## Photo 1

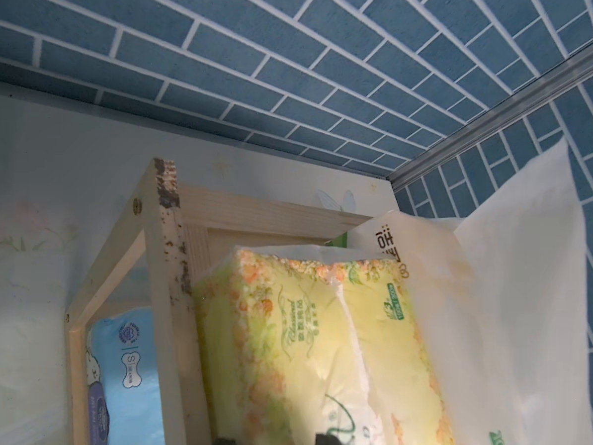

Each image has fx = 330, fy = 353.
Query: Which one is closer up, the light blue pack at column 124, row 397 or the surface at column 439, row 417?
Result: surface at column 439, row 417
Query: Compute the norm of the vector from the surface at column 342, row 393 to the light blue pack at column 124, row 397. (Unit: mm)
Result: 186
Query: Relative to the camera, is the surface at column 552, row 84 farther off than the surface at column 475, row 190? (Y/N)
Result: N
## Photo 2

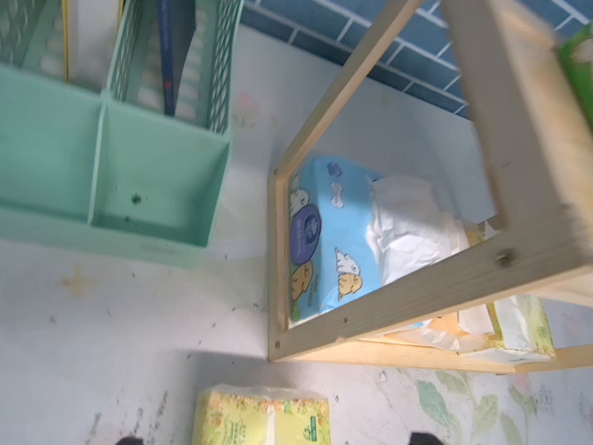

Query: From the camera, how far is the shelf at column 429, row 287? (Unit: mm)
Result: 150
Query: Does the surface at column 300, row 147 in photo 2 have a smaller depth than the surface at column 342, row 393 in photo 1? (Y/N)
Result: N
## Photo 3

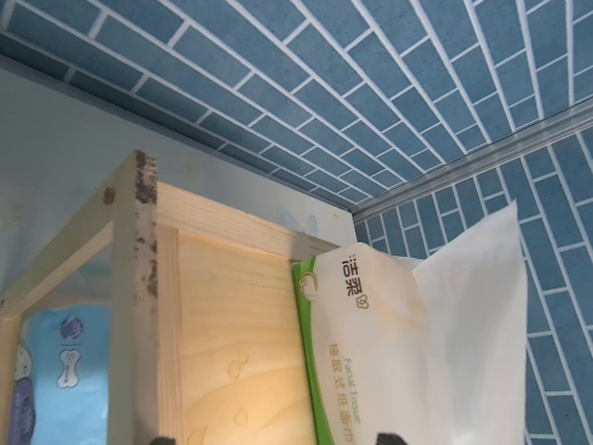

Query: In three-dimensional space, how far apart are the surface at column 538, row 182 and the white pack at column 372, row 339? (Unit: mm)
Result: 658
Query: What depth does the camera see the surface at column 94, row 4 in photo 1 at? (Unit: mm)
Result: 296
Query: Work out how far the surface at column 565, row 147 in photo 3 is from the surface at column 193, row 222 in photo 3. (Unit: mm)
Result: 731
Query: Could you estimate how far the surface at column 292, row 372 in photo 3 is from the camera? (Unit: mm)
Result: 167
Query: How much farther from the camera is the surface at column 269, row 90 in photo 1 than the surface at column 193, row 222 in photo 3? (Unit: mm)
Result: 305
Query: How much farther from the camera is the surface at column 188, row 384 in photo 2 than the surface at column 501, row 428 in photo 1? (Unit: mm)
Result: 103
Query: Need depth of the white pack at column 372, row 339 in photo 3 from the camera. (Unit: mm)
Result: 156
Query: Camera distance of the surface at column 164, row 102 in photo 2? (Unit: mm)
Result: 333
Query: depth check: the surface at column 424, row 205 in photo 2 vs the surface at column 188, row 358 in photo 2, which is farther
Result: surface at column 424, row 205 in photo 2
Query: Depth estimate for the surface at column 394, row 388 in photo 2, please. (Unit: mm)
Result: 331
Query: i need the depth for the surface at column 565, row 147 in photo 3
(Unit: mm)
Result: 642
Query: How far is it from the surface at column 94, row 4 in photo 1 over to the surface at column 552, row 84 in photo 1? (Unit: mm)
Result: 697
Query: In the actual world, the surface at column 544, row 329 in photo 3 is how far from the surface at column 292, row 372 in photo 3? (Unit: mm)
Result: 628
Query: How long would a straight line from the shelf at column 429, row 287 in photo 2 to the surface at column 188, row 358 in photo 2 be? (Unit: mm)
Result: 190
